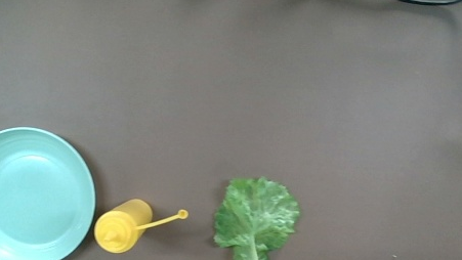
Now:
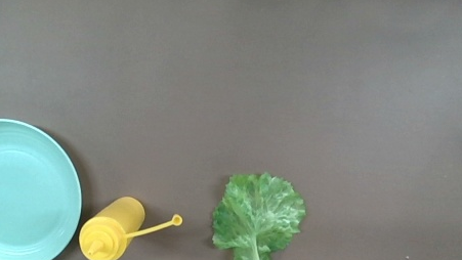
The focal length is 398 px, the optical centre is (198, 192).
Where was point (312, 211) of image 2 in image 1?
[306, 212]
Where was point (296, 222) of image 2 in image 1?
[291, 222]
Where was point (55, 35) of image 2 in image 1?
[74, 53]
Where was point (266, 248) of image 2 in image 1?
[264, 246]
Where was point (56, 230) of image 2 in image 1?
[71, 229]
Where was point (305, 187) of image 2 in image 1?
[299, 191]
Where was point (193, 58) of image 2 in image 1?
[197, 74]
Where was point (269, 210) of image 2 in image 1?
[266, 211]
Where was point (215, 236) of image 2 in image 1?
[216, 236]
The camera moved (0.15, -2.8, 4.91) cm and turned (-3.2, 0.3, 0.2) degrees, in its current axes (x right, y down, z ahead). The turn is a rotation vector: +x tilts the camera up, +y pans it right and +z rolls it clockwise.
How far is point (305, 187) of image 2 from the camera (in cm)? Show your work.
Match in image 1: (299, 191)
Lens distortion: small
Without the rotation = (299, 191) rotated by (3.2, -0.3, -0.2) degrees = (297, 168)
Shift in y = 168 - 187 = -19 px
Pixels from centre = 168 - 192 = -24 px
Depth = (focal length · move down - pixels from centre · move ahead) / shift = (398 · (-2.8) - (-24) · 4.91) / (-19) = (-1114.4 - (-117.84)) / (-19) = -996.56 / (-19) = 52.5 cm
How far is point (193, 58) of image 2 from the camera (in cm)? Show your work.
Match in image 1: (197, 74)
Lens distortion: small
Without the rotation = (197, 74) rotated by (3.2, -0.3, -0.2) degrees = (194, 49)
Shift in y = 49 - 58 = -9 px, too small to triangulate
Depth ≈ 50.5 cm
